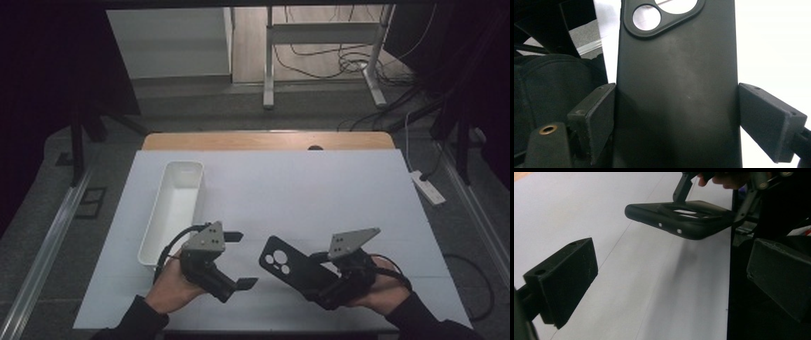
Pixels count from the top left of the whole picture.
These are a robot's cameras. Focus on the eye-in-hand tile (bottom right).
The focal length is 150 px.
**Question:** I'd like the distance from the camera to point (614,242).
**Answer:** 27.0 cm.

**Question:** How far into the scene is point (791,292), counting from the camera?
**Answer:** 6.5 cm.

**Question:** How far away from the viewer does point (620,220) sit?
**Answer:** 30.6 cm.

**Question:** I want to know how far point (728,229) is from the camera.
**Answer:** 32.6 cm.

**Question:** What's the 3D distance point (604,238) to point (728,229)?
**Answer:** 25.5 cm.

